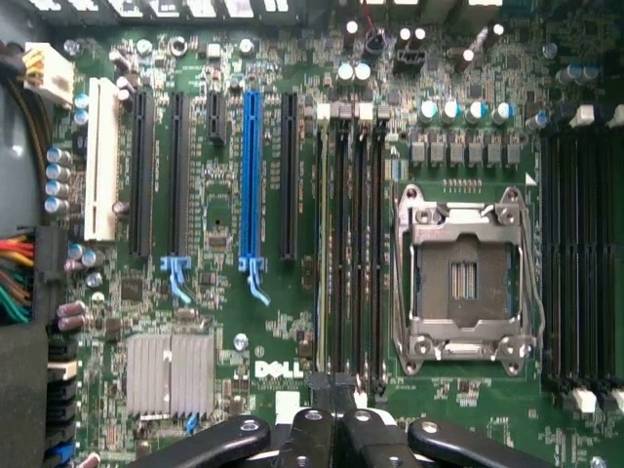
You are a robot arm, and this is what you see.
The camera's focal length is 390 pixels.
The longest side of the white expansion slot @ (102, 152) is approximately 9 centimeters.
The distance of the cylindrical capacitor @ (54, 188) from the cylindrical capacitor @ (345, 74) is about 17 centimeters.
